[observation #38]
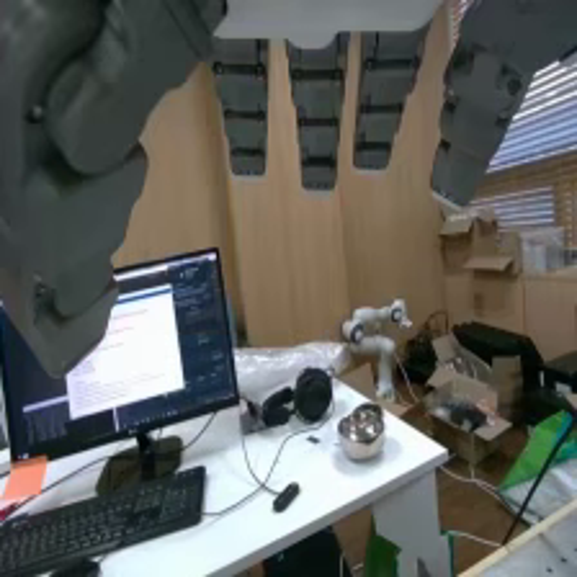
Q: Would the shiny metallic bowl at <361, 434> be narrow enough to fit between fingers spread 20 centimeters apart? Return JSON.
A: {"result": true}
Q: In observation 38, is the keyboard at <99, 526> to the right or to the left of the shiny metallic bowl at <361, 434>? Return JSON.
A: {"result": "left"}
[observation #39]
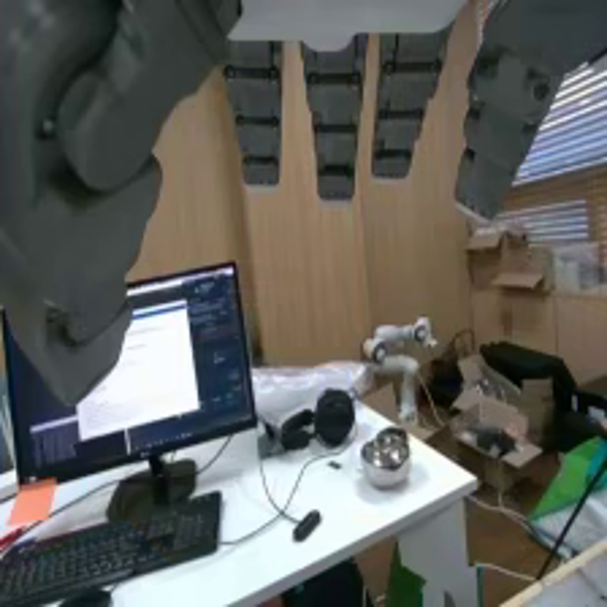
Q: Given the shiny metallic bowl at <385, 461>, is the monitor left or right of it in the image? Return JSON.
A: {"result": "left"}
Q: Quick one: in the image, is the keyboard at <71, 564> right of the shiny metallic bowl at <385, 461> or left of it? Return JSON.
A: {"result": "left"}
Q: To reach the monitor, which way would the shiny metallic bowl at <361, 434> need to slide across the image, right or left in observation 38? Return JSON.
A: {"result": "left"}
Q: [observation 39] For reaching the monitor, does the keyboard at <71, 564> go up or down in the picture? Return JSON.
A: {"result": "up"}
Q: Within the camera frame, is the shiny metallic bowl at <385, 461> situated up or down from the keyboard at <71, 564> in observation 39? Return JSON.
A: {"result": "up"}
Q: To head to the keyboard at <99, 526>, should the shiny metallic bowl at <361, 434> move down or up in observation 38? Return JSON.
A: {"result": "down"}
